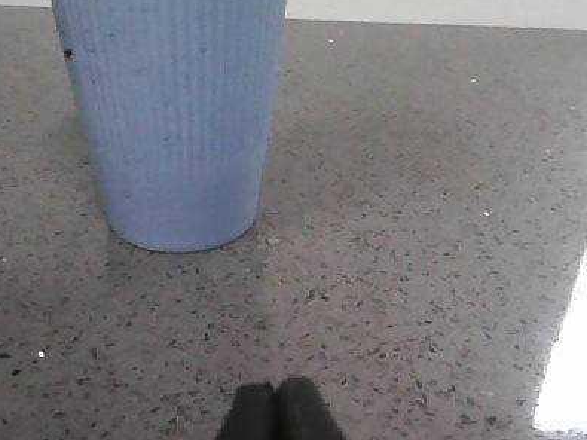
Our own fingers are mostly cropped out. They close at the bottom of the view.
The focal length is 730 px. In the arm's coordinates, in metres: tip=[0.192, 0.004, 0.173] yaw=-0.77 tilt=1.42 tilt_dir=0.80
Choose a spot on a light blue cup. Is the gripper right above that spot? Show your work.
Light blue cup: pixel (168, 69)
Spot straight below the gripper: below the image
Gap right in the image ≈ -0.031 m
Gap up in the image ≈ 0.121 m
Image right, in the arm's axes = (cos(yaw), sin(yaw)) = (cos(-0.77), sin(-0.77)) = (0.718, -0.696)
Image up, in the arm's axes = (-sin(yaw), cos(yaw)) = (0.696, 0.718)
Move = gap right × image right + gap up × image up = -0.031 × (0.718, -0.696) + 0.121 × (0.696, 0.718) = (0.062, 0.108) m
Goal = tip + move = (0.192, 0.004) + (0.062, 0.108) = (0.254, 0.112) m
Distance to move = √(0.062² + 0.108²) = 0.125 m
Lined up (within 0.02 m)? 0.125 ≥ 0.02, so no
